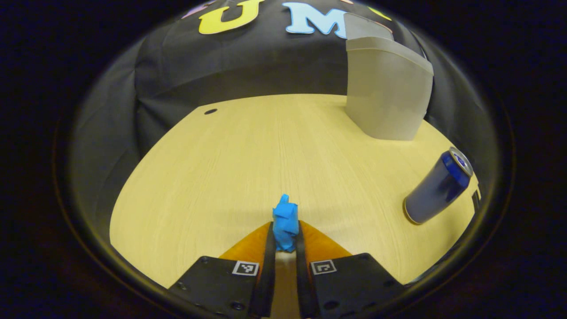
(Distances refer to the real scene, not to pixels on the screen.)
From point (320, 108) to point (172, 162) it is 18 inches.
Seen from the camera, point (308, 115) lies at a depth of 15 inches.
With point (248, 184) set to zero depth, point (171, 101) sits at 11 inches.
The range from the camera to point (320, 108) is 16 inches.
